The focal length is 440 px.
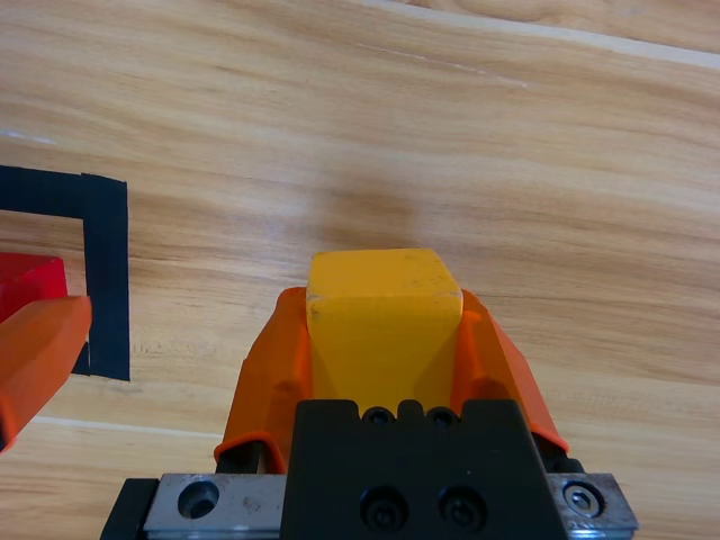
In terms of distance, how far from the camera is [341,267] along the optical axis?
136mm

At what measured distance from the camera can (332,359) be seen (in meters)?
0.123

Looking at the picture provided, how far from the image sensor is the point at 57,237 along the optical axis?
7.95 inches

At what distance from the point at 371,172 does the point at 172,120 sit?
3.48 inches

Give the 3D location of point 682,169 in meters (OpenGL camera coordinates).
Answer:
(0.150, 0.051, -0.203)

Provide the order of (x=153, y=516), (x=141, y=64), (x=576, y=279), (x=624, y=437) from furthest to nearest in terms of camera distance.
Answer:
(x=624, y=437) → (x=576, y=279) → (x=141, y=64) → (x=153, y=516)

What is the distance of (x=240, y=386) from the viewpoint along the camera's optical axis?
103 millimetres

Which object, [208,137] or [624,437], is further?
[624,437]

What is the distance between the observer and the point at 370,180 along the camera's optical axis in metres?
0.199

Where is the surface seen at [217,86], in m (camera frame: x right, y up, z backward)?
(-0.060, 0.081, -0.184)

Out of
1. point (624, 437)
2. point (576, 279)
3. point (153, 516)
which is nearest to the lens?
point (153, 516)

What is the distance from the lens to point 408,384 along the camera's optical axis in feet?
0.414

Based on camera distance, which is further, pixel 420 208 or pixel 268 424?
pixel 420 208

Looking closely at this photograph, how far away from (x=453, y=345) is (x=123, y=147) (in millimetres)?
164

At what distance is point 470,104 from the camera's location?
19.0 cm

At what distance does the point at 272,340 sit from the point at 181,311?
0.392 ft

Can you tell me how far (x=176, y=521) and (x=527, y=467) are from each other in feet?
0.189

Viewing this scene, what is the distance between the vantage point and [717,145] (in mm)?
200

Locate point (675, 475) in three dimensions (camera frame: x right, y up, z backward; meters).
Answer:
(0.190, -0.118, -0.263)

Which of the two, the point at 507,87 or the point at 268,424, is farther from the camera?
the point at 507,87

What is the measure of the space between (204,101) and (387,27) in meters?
0.082

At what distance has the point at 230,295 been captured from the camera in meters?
0.214

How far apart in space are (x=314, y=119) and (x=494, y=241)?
0.100 meters
